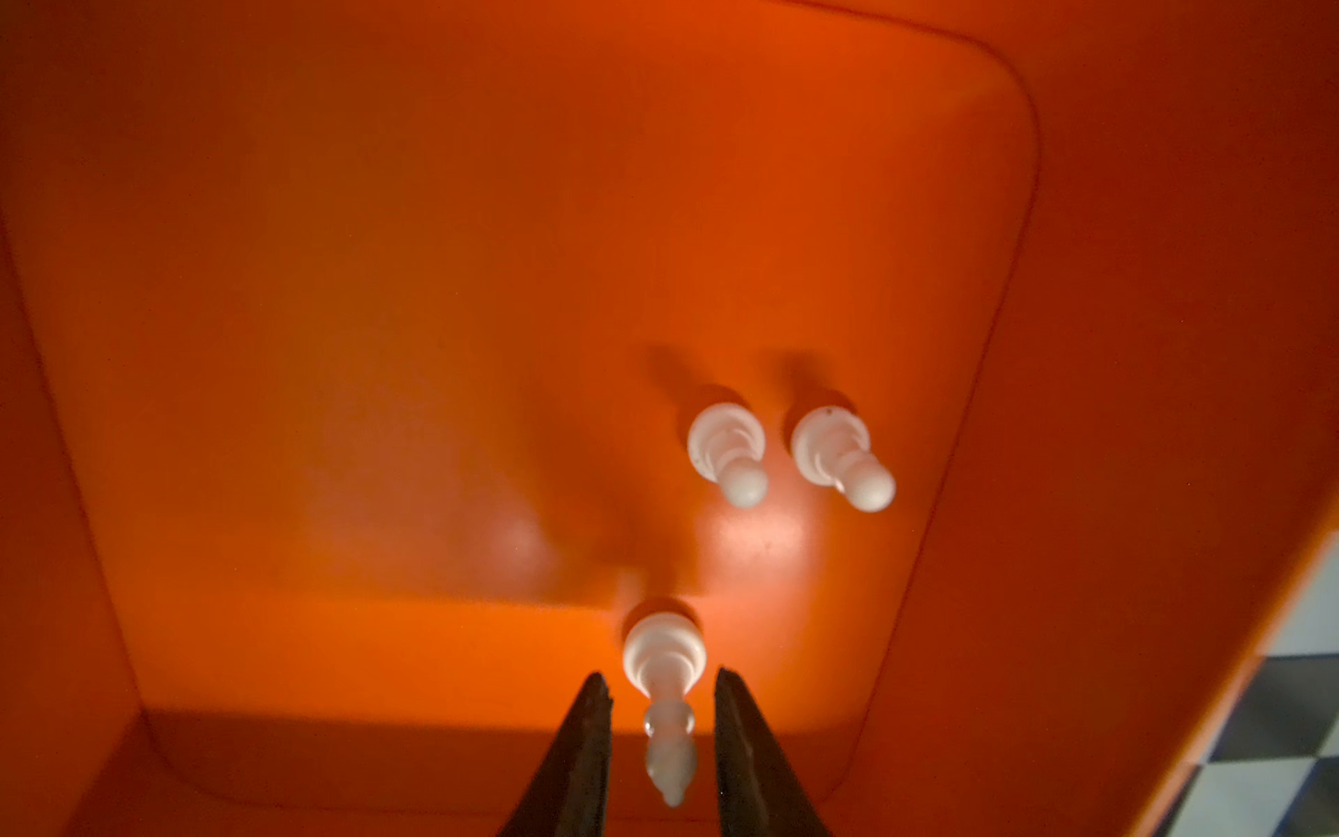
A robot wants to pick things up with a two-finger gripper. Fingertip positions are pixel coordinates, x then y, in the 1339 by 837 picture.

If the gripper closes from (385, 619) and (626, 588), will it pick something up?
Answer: No

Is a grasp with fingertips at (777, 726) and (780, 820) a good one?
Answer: No

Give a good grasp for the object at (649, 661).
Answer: [[541, 691], [788, 634]]

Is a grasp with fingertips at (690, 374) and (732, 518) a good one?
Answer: Yes

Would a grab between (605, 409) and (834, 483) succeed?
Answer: No

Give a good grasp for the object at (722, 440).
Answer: [[723, 314], [725, 561]]

